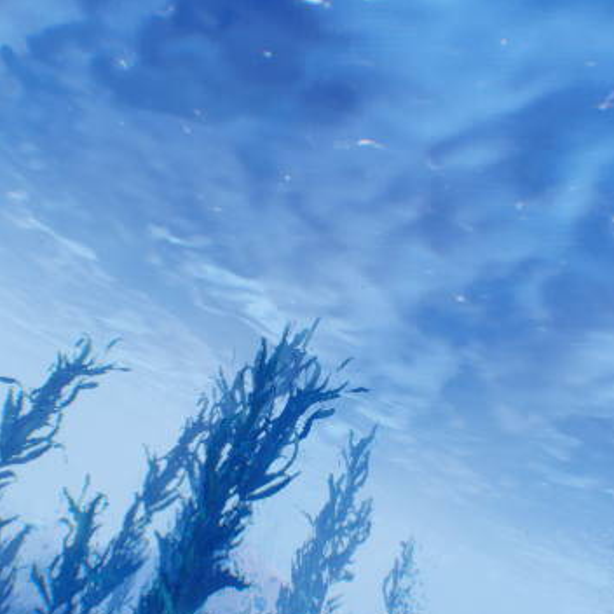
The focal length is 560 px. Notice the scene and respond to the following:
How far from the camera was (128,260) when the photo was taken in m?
19.9

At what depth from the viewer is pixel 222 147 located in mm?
12252

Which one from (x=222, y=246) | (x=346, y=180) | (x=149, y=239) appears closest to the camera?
(x=346, y=180)

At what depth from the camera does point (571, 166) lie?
903 centimetres

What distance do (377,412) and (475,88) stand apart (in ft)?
53.8

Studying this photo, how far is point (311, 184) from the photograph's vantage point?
1205cm

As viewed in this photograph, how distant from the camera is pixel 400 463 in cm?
2907

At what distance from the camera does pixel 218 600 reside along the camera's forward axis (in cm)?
2095

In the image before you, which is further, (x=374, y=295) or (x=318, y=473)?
(x=318, y=473)

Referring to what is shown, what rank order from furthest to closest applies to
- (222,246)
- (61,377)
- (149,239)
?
(149,239) > (222,246) > (61,377)

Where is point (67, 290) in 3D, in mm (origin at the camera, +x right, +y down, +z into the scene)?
(-11058, -557, 26140)

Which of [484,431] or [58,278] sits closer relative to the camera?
[484,431]

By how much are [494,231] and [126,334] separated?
22.1 m

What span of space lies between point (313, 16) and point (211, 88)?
278cm

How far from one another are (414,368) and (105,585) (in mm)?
12041

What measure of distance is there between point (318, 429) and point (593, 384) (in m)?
17.9

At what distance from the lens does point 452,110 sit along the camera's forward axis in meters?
9.11

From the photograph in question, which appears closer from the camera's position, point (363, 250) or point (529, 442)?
point (363, 250)

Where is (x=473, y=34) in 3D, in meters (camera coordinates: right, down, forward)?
(2.16, -3.45, 8.00)

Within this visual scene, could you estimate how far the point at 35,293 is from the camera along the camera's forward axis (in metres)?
29.0

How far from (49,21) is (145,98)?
197cm

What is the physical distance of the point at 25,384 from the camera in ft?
241

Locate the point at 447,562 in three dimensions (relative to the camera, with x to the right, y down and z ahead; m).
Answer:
(16.22, 29.64, 60.46)
